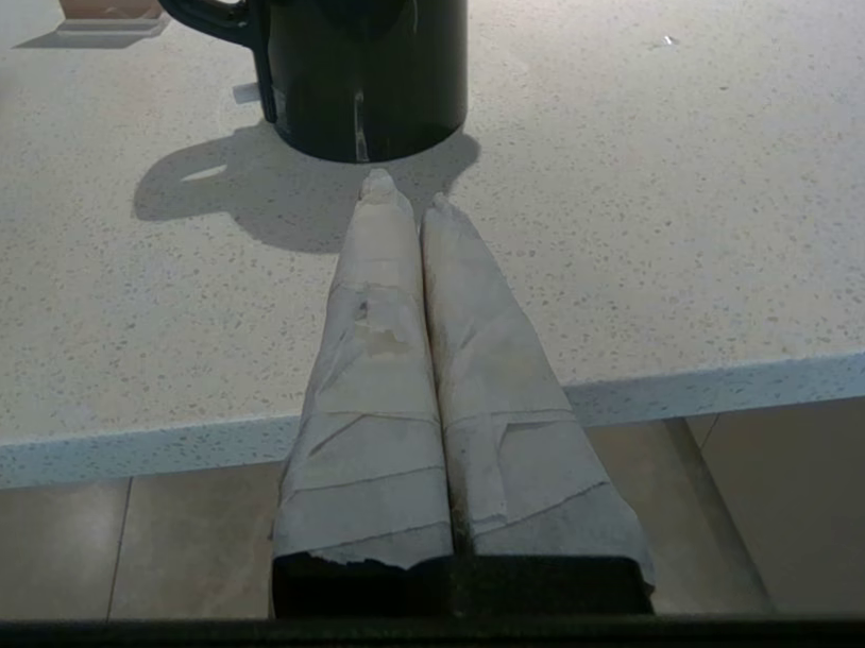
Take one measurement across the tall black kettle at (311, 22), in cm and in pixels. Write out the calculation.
Physical span ≈ 17.1 cm
Opposite edges: (182, 22), (465, 22)
Apparent span = 465 − 182 = 283 px
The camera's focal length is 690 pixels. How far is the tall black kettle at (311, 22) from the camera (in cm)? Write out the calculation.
Depth = focal length × physical span ÷ apparent span = 690 × 17.1 ÷ 283 = 41.7 cm
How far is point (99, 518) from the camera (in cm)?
117.8
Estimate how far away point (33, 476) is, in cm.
32.6
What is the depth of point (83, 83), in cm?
55.0
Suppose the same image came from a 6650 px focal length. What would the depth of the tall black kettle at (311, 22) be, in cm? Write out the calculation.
Depth = focal length × physical span ÷ apparent span = 6650 × 17.1 ÷ 283 = 401.8 cm
